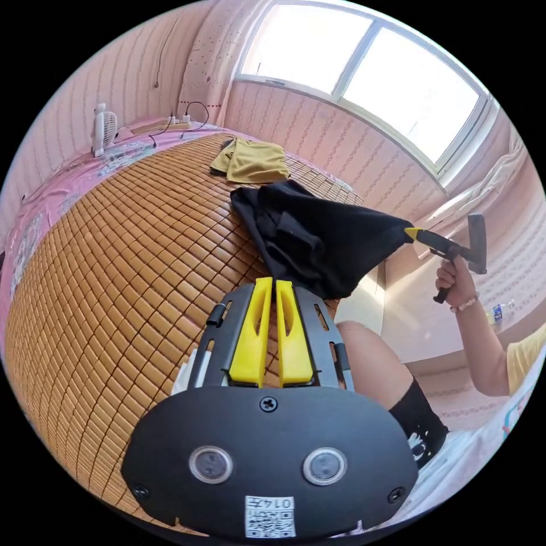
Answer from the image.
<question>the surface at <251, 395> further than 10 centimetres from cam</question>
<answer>nope</answer>
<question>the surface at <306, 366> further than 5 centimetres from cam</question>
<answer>yep</answer>
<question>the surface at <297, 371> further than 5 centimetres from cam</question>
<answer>yep</answer>
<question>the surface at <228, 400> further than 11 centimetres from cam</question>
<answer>nope</answer>
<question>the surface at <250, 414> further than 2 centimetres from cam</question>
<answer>yep</answer>
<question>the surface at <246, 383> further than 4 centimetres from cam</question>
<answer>yep</answer>
